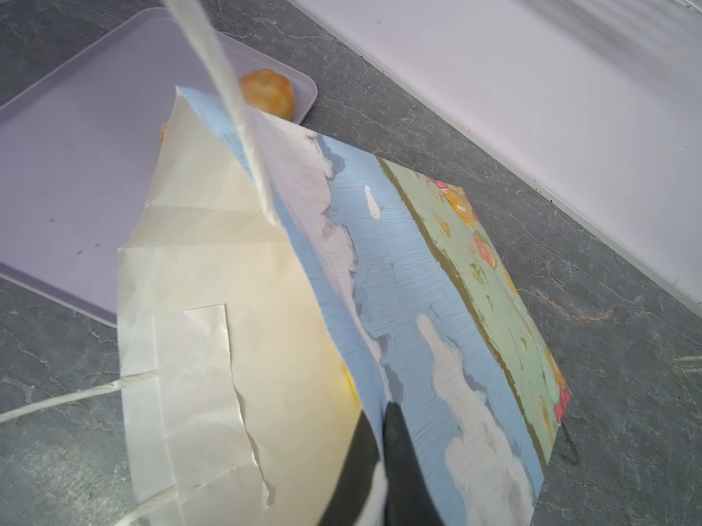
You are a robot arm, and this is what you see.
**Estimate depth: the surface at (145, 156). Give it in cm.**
Approx. 36.5 centimetres.

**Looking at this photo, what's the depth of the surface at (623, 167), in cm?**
Approx. 38.0 centimetres.

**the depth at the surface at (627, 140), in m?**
Approx. 0.359 metres.

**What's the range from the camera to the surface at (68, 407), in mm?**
Approx. 276 millimetres.

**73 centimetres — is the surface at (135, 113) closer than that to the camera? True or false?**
True.

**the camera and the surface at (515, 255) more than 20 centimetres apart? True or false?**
True.

